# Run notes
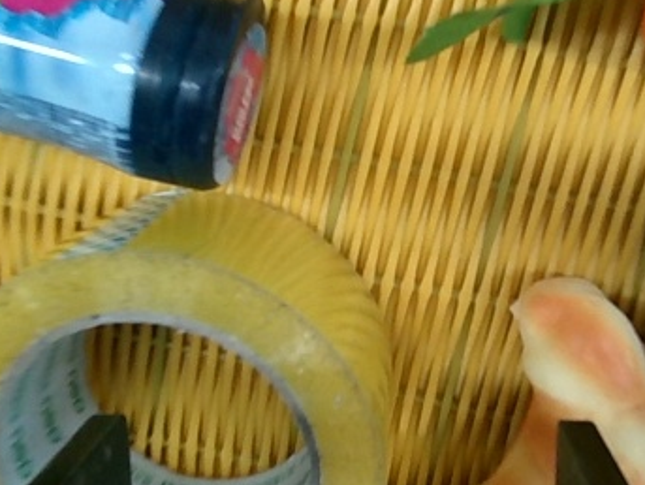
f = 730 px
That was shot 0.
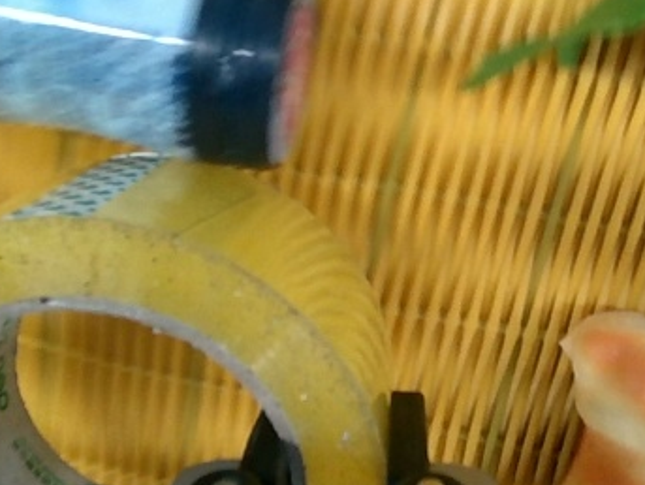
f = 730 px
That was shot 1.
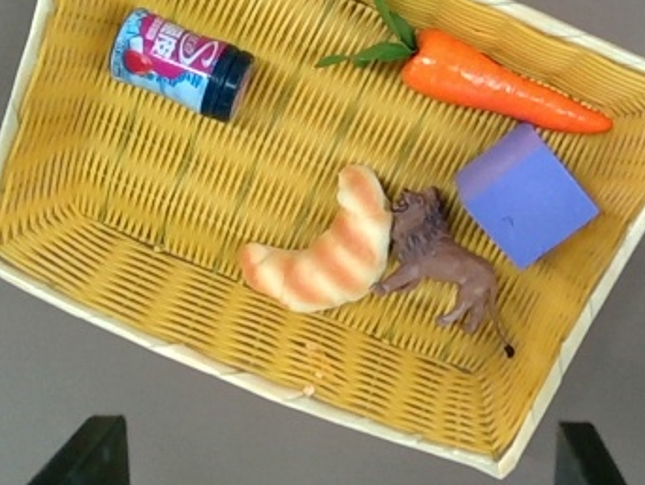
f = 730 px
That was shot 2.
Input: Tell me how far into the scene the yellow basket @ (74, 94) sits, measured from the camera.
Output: around 48.7 cm
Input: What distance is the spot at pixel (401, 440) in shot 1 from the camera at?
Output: around 13.9 cm
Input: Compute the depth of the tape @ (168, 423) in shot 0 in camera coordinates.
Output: around 24.2 cm
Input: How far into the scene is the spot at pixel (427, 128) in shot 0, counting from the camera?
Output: around 19.7 cm
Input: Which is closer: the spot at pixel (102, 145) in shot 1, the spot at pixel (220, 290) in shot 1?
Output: the spot at pixel (220, 290) in shot 1
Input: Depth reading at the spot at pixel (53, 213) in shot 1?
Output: around 12.0 cm
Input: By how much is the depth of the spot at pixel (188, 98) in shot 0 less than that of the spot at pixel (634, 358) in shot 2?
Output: 36.8 cm
